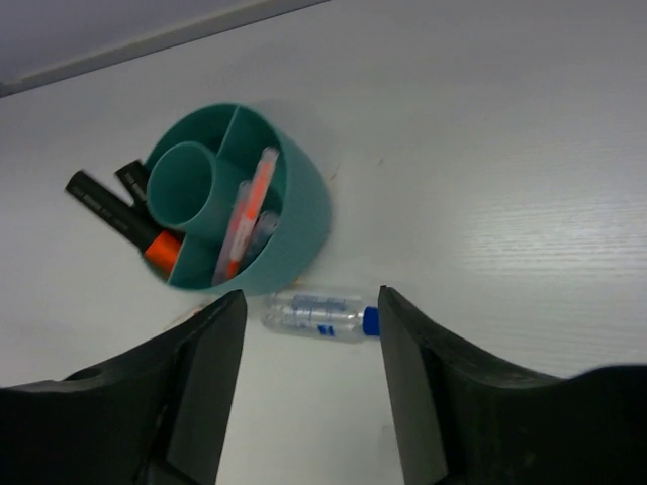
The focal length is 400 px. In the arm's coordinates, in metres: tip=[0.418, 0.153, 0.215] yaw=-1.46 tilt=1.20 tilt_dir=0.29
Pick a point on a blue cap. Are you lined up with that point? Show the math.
Blue cap: pixel (369, 313)
Spot straight below the gripper: (419, 330)
Error right in the picture ≈ -0.032 m
Error up in the picture ≈ 0.013 m
Picture right, in the arm's axes = (cos(yaw), sin(yaw)) = (cos(-1.46), sin(-1.46)) = (0.111, -0.994)
Picture up, in the arm's axes = (-sin(yaw), cos(yaw)) = (0.994, 0.111)
Move = error right · picture right + error up · picture up = -0.032 · (0.111, -0.994) + 0.013 · (0.994, 0.111) = (0.009, 0.033) m
Target = tip + move = (0.418, 0.153) + (0.009, 0.033) = (0.427, 0.186) m
Length of the move = √(0.009² + 0.033²) = 0.034 m
Lined up (within 0.02 m)? 0.034 ≥ 0.02, so no
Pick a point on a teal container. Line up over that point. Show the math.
Teal container: pixel (233, 133)
Spot straight below the gripper: (419, 330)
Error right in the picture ≈ -0.102 m
Error up in the picture ≈ 0.138 m
Picture right, in the arm's axes = (cos(yaw), sin(yaw)) = (cos(-1.46), sin(-1.46)) = (0.111, -0.994)
Picture up, in the arm's axes = (-sin(yaw), cos(yaw)) = (0.994, 0.111)
Move = error right · picture right + error up · picture up = -0.102 · (0.111, -0.994) + 0.138 · (0.994, 0.111) = (0.126, 0.117) m
Target = tip + move = (0.418, 0.153) + (0.126, 0.117) = (0.544, 0.270) m
Length of the move = √(0.126² + 0.117²) = 0.172 m
Lined up before the move (within 0.02 m)? 0.172 ≥ 0.02, so no
